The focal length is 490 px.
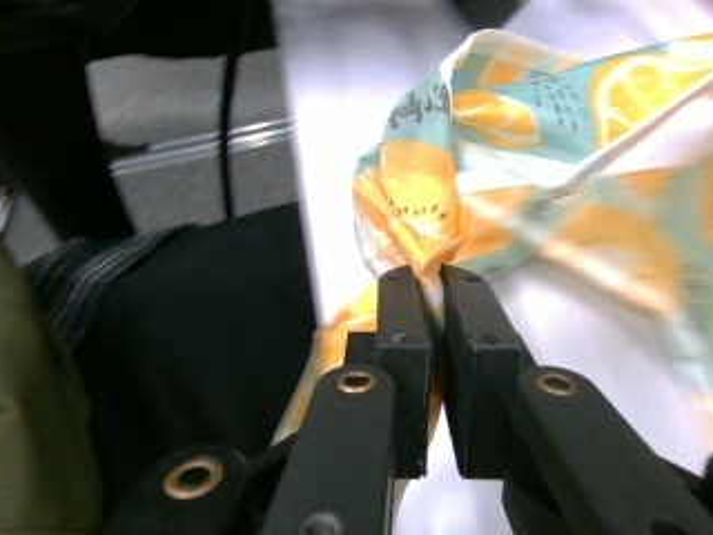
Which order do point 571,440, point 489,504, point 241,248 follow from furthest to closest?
point 241,248
point 489,504
point 571,440

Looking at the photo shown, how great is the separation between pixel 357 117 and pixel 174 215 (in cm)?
93.9

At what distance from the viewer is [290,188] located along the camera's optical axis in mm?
1072

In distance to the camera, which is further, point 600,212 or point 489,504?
point 600,212

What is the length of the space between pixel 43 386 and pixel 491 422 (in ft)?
0.56

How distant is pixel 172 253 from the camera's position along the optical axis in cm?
29.3

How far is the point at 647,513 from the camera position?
46mm

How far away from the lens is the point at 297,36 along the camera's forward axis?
0.29 metres

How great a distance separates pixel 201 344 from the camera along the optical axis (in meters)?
0.24

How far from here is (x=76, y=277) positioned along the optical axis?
28.2cm

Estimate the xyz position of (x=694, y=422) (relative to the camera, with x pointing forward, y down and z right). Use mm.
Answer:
(138, 46, 100)

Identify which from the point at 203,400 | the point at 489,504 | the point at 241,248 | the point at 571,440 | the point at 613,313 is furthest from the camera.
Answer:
the point at 241,248

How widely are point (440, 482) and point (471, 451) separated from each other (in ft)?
0.22

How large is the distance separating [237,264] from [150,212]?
3.054 feet

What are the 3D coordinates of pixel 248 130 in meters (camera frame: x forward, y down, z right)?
(1.206, -0.338, -0.265)

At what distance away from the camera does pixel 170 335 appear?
9.73 inches

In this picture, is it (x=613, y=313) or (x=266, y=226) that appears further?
(x=266, y=226)

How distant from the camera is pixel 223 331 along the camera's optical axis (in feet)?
0.81

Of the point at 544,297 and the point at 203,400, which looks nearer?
the point at 544,297

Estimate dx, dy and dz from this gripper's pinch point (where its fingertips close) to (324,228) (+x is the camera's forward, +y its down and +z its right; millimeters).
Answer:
(90, -23, -27)

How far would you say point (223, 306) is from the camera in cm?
25.4

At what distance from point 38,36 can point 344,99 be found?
0.494 ft

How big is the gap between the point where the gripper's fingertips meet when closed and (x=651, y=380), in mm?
91

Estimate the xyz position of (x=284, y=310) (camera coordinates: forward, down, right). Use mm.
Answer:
(248, 22, -36)

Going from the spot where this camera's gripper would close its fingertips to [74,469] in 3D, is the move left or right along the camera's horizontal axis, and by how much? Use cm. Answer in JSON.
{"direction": "left", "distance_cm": 11.3}

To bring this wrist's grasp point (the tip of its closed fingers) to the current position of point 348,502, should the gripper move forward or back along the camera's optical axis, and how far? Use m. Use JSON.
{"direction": "back", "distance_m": 0.062}

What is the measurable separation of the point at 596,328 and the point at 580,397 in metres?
0.11
